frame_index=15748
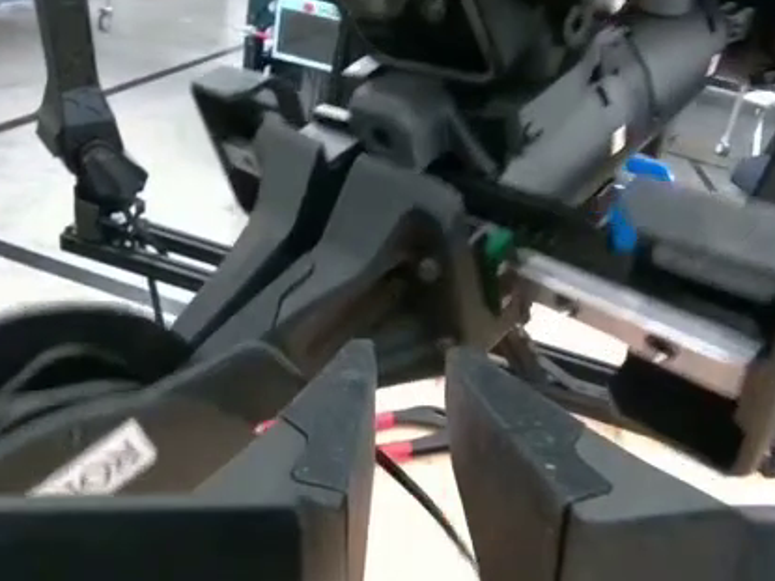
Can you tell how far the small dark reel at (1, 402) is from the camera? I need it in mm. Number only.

99

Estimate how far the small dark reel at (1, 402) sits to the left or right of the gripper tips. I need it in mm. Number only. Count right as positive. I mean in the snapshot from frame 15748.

-69

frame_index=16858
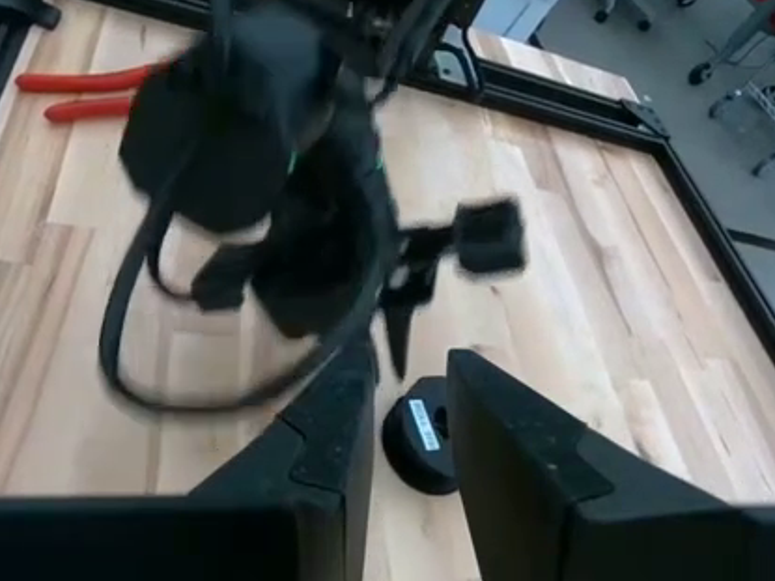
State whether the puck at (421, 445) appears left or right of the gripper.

right

